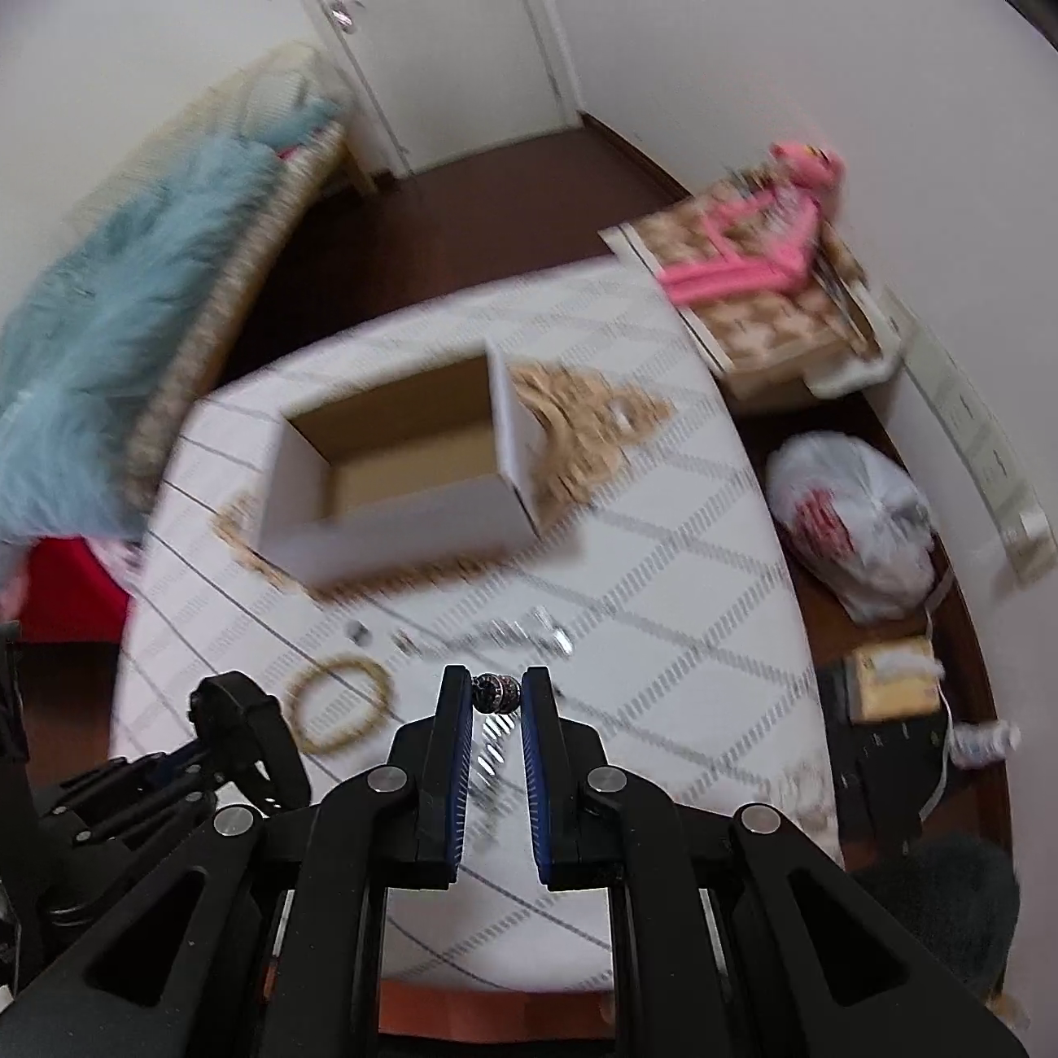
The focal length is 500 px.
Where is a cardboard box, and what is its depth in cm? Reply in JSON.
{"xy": [418, 468], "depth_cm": 37.5}
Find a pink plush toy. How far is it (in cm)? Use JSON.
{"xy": [798, 200], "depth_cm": 51.4}
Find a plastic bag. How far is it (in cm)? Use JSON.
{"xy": [853, 512], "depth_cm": 50.1}
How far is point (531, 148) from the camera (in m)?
1.708
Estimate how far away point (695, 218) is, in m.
0.725
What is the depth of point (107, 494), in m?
0.485
